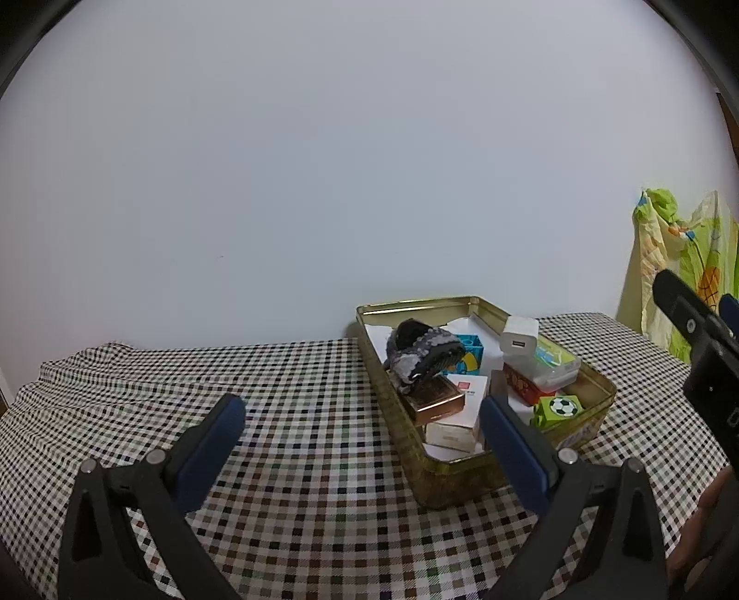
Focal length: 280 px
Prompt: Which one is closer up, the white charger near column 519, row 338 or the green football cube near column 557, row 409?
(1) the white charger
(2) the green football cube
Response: 2

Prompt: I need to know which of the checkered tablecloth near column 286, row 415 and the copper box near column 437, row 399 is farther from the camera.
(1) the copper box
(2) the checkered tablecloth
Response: 2

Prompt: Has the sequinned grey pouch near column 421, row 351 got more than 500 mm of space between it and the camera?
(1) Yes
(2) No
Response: 2

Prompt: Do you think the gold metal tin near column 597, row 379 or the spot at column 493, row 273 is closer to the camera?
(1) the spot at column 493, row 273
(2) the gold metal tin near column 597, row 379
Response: 2

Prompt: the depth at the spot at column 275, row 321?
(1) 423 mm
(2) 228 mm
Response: 1

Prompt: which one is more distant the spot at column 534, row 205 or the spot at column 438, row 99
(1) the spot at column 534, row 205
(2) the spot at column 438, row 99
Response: 1

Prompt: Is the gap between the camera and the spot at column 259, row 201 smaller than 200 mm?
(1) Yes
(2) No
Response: 2

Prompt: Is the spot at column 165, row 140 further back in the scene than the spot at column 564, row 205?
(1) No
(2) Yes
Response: 1

